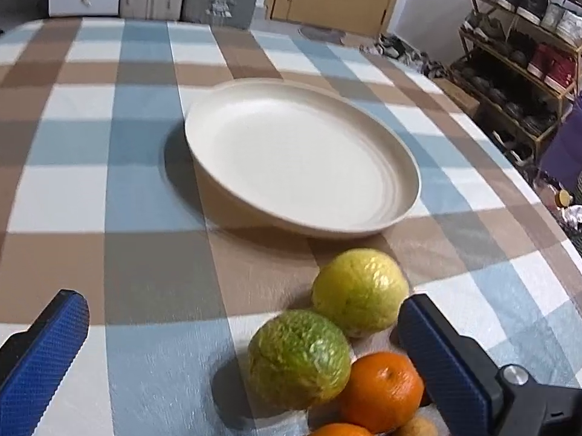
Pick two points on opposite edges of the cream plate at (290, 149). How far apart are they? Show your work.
True span ≈ 19.1 cm
Opposite edges: (206, 95), (401, 218)
Span in the image = √((401 − 206)² + (218 − 95)²) = 231 px
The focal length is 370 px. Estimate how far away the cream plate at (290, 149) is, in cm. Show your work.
Depth = focal length × true span / span in the image = 370 × 19.1 / 231 = 30.6 cm
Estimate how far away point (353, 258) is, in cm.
18.8
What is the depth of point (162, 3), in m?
1.558
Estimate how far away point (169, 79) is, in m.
0.382
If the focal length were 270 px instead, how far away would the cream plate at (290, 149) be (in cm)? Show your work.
Depth = focal length × true span / span in the image = 270 × 19.1 / 231 = 22.3 cm
